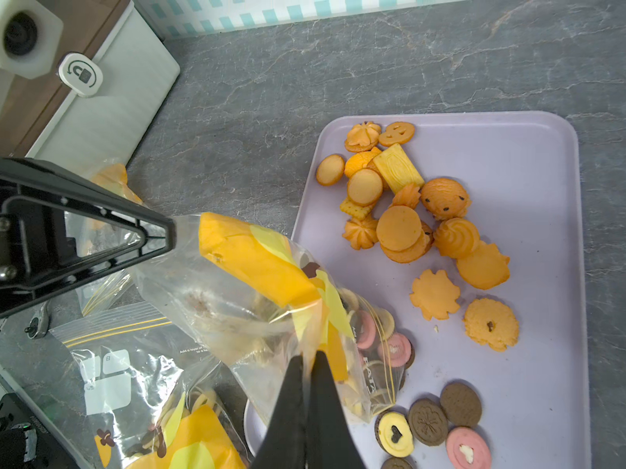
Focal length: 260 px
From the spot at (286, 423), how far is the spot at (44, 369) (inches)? Just about 21.9 inches.
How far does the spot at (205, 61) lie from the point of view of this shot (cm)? It's roughly 54.0 centimetres from the lens.
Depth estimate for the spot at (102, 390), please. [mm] Roughly 270 millimetres.
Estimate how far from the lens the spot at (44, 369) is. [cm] Depth: 40.3 centimetres.
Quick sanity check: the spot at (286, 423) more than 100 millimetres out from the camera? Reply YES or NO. NO
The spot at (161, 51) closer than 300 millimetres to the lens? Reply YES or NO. NO
